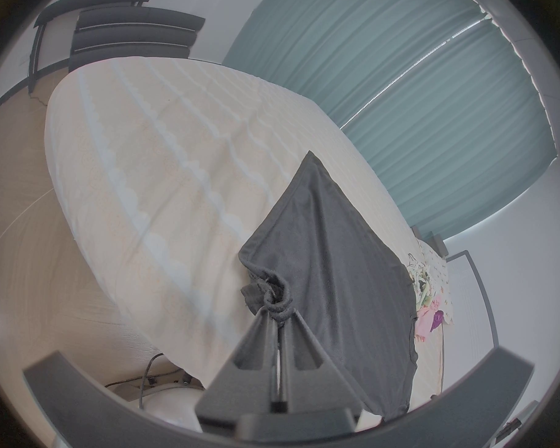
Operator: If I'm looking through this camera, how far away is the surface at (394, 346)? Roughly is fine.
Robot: 9 in
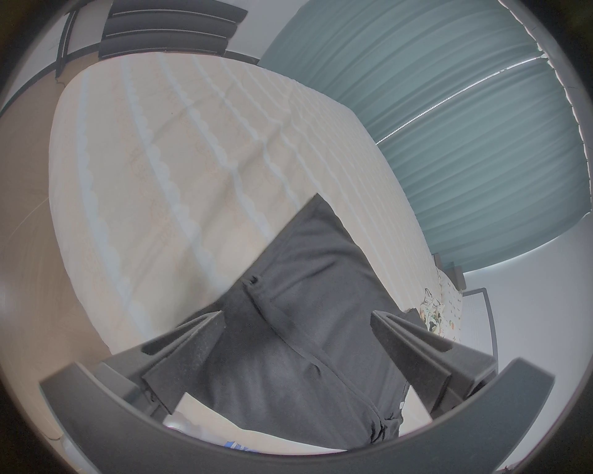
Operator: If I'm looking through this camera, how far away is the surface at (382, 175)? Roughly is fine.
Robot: 28 in
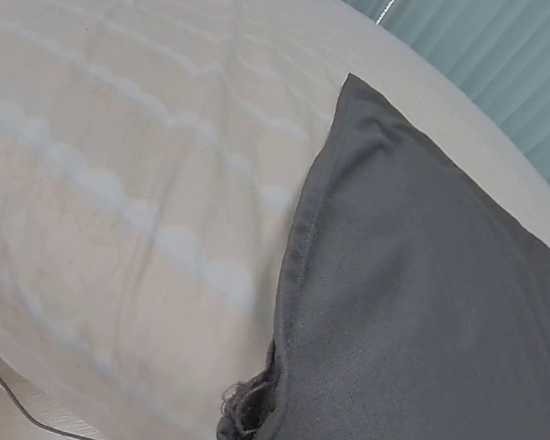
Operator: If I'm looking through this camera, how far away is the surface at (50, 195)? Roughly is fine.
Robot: 5 in
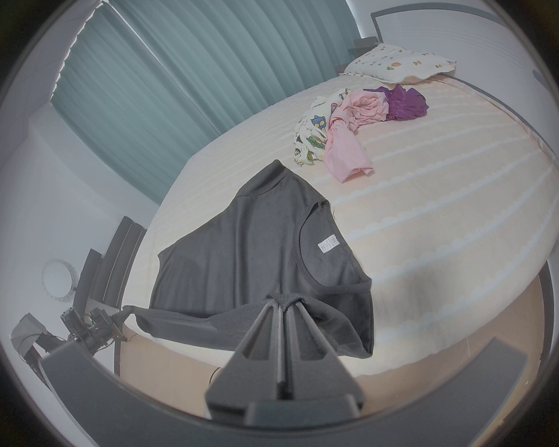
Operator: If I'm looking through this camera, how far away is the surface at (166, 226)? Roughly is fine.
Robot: 25 in
